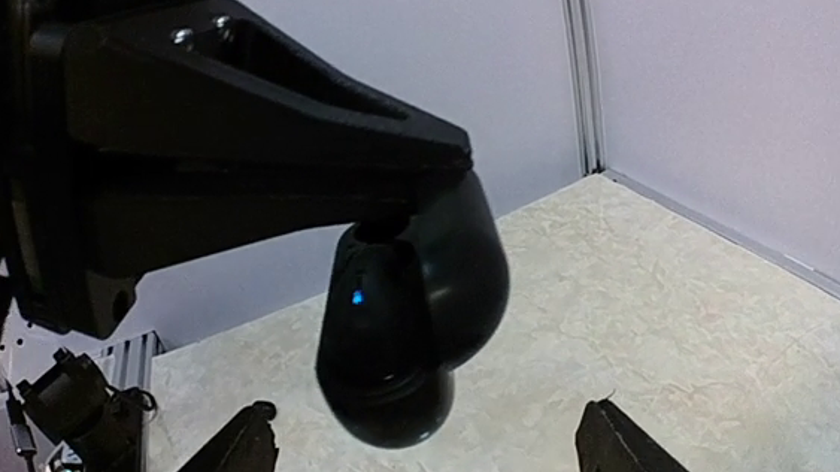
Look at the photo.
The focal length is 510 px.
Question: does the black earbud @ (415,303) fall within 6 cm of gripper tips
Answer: Yep

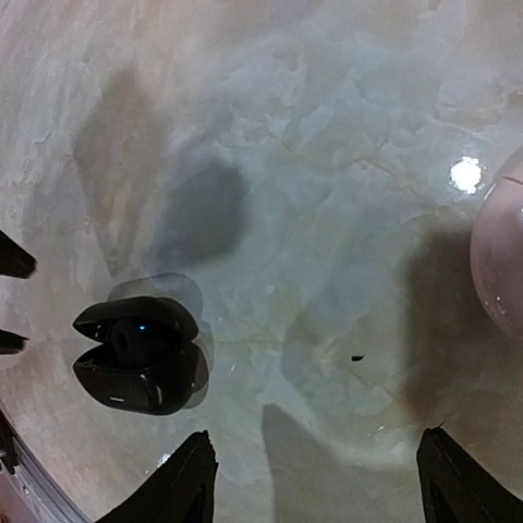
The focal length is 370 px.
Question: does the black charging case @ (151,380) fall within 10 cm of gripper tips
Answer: Yep

